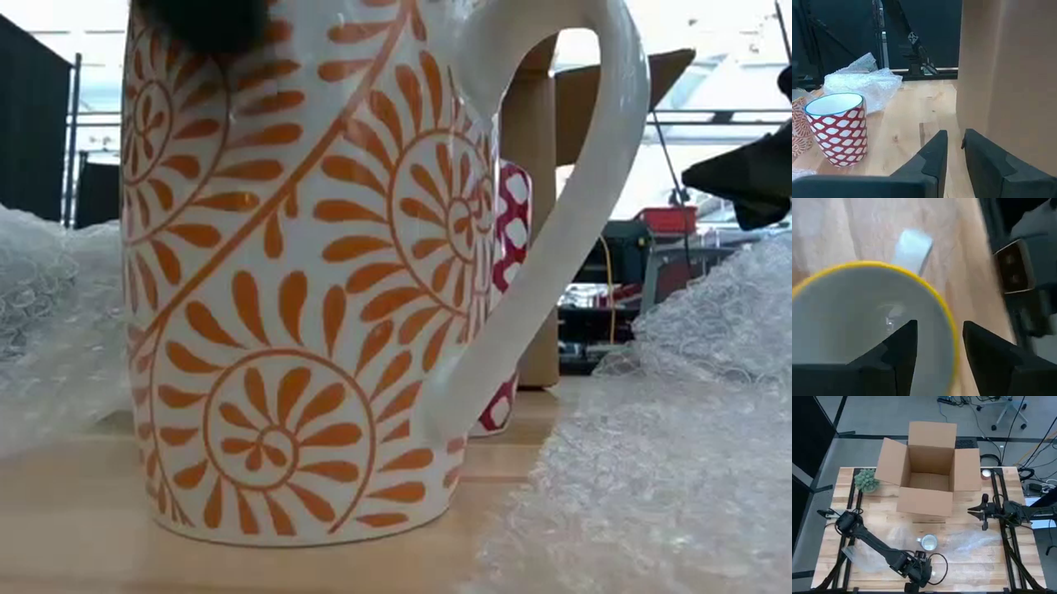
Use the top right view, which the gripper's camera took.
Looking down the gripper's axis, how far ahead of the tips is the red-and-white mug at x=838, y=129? Approximately 14.8 centimetres
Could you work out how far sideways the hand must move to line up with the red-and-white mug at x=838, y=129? 15.7 centimetres to the left
